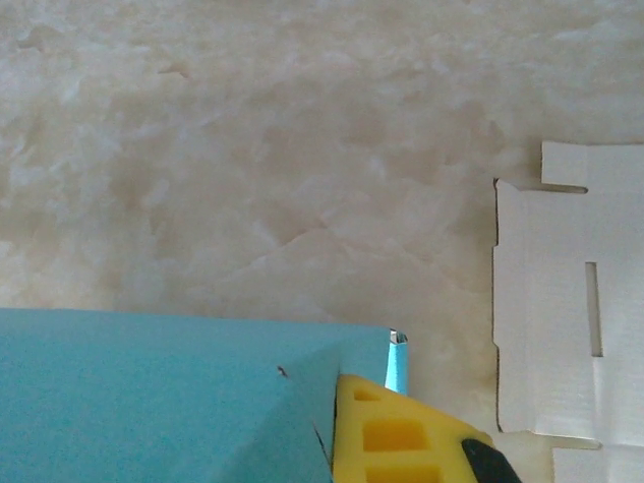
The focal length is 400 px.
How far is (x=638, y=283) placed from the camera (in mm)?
209

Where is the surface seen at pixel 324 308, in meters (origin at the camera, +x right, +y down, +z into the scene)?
(0.001, 0.040, 0.240)

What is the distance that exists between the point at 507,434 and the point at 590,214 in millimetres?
130

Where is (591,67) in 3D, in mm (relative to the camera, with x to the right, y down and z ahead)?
(168, -108, 247)

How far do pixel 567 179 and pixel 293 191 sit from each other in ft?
0.54

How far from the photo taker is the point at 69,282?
0.929 ft

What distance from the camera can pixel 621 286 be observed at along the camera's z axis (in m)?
0.21

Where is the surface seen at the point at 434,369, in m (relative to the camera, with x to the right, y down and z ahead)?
(0.062, 0.070, 0.218)

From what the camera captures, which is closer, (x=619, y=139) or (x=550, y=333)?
(x=550, y=333)

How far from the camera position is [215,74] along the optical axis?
30.7 cm

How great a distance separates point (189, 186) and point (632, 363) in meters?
0.28

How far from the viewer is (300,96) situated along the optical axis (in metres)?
0.29

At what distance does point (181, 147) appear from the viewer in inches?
11.61

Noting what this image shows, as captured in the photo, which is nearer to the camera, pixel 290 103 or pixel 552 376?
pixel 552 376

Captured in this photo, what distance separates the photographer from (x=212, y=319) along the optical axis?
245 mm

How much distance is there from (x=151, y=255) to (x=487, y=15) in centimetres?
28.3

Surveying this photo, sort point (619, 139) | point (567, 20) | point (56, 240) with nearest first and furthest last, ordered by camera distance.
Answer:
1. point (619, 139)
2. point (567, 20)
3. point (56, 240)

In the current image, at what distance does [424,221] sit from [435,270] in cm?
3.1

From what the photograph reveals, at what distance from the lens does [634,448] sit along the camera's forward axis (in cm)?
19.0

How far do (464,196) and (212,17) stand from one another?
0.25 meters

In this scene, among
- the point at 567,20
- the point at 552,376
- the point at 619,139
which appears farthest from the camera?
the point at 567,20

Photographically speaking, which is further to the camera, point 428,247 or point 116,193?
point 116,193

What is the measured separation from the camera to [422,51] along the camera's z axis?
0.28m
